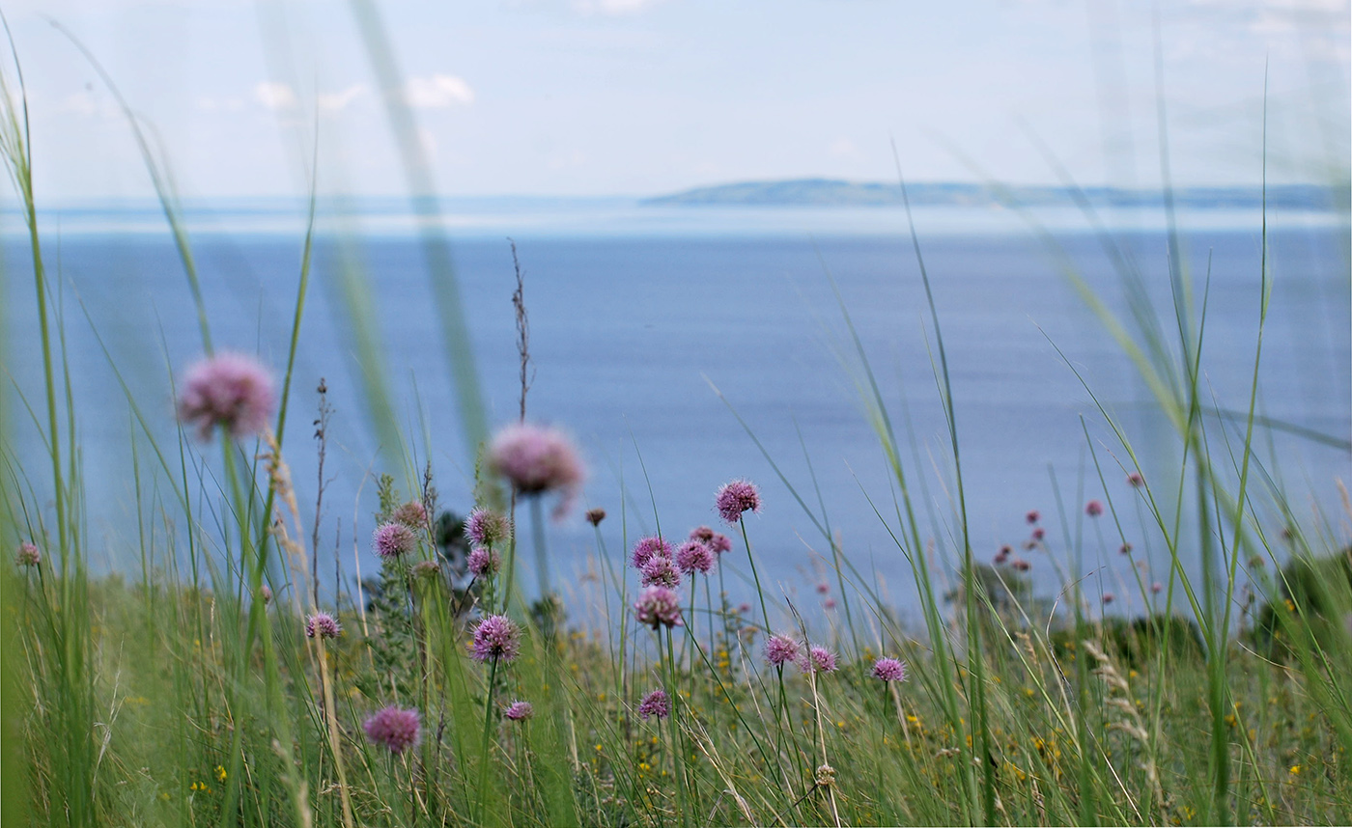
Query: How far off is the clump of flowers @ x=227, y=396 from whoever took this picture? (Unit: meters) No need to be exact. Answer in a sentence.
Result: From the viewpoint of this photo, the clump of flowers @ x=227, y=396 is 0.41 meters away.
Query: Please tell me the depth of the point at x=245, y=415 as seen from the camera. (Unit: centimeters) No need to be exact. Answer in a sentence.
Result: The estimated depth of the point at x=245, y=415 from the camera is 41 centimeters.
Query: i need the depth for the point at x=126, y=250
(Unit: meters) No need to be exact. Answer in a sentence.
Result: The point at x=126, y=250 lies at roughly 0.51 meters from the camera.
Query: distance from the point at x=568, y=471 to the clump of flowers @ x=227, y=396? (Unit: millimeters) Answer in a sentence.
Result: The estimated distance from the clump of flowers @ x=227, y=396 to the point at x=568, y=471 is 129 millimeters.
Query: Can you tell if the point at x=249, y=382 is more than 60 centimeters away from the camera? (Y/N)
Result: N
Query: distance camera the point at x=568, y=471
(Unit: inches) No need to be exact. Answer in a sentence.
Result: The distance between the lens and the point at x=568, y=471 is 16 inches.
